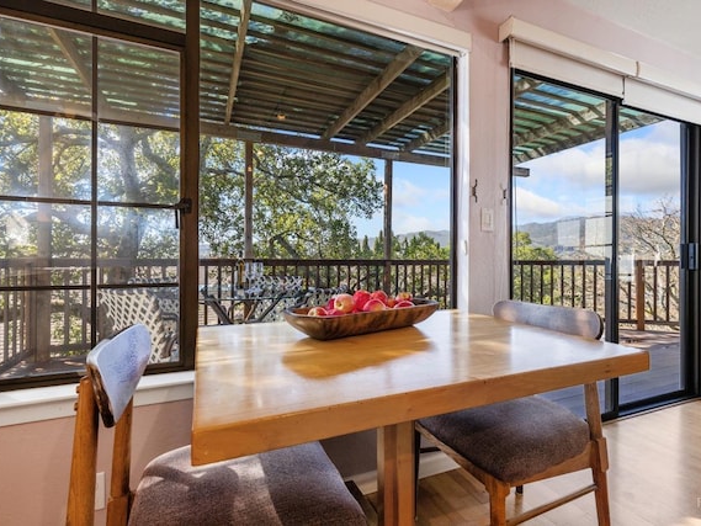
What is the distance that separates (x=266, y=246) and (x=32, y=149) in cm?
302

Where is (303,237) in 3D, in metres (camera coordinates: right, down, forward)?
(-0.57, -0.32, 4.52)

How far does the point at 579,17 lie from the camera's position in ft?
7.27

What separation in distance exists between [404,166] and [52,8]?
3709 millimetres

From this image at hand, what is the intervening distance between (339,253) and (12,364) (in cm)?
344

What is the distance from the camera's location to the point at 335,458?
1678 mm

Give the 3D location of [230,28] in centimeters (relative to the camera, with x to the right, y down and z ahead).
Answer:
(-75, -148, 236)

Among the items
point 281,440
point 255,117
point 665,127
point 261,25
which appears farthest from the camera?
point 255,117

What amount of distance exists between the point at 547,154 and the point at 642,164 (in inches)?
35.8

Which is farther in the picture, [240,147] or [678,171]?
[240,147]

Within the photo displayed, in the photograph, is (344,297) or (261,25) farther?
(261,25)

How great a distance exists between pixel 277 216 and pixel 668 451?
397 cm

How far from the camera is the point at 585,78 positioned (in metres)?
2.21

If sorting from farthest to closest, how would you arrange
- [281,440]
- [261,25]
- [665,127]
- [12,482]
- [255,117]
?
[255,117] → [665,127] → [261,25] → [12,482] → [281,440]

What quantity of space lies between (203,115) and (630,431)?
4266 millimetres

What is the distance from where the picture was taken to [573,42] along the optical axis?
6.88ft

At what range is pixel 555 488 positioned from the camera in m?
1.73

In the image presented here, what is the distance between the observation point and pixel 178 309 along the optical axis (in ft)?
5.13

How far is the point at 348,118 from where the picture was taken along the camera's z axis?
4063 millimetres

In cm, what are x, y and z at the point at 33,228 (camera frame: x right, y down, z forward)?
(-116, -13, 138)

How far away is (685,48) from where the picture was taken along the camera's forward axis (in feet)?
8.54

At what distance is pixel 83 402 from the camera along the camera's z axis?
707mm

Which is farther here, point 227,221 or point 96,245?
point 227,221
